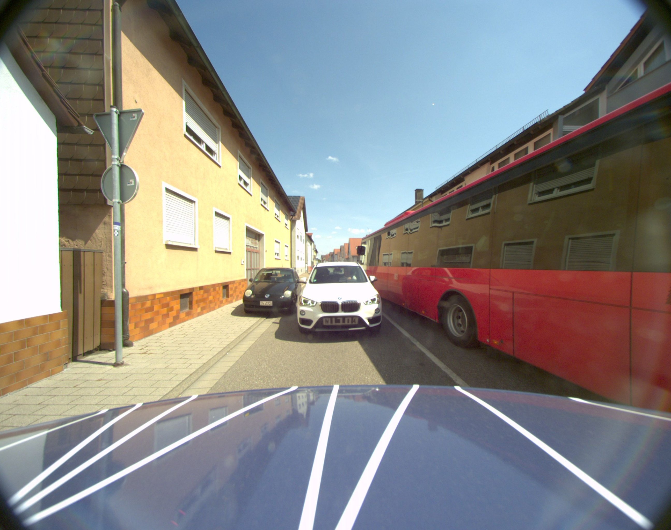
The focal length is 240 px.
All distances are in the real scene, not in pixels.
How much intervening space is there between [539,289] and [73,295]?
6.38 meters

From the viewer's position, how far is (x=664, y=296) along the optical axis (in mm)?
1755

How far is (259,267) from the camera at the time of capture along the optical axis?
14.0 metres

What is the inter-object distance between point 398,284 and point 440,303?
235 centimetres

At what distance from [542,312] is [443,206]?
288 centimetres

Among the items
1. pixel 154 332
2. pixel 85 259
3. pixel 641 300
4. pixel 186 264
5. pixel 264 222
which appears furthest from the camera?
pixel 264 222

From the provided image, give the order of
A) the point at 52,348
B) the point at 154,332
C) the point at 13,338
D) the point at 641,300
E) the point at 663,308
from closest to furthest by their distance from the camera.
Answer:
the point at 663,308 < the point at 641,300 < the point at 13,338 < the point at 52,348 < the point at 154,332

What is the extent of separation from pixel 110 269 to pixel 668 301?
6.68 meters

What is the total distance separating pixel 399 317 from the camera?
743cm

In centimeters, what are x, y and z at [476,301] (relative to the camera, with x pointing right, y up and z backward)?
(217, -52, -366)

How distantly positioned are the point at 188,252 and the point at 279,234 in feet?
39.8

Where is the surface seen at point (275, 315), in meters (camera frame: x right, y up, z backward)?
(-1.74, -1.35, -6.70)

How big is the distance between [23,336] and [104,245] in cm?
166

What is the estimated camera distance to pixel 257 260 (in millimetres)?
13614

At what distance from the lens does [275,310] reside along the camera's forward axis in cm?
666

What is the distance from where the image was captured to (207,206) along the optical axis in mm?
7460

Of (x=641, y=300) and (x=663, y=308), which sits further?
(x=641, y=300)

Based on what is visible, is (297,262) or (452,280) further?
(297,262)

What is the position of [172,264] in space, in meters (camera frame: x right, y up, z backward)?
(-3.99, 0.07, -5.74)

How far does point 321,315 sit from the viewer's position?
4592 millimetres

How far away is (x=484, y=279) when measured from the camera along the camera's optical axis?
11.6 ft

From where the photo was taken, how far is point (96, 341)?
3.95 m

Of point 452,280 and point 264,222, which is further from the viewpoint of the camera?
point 264,222
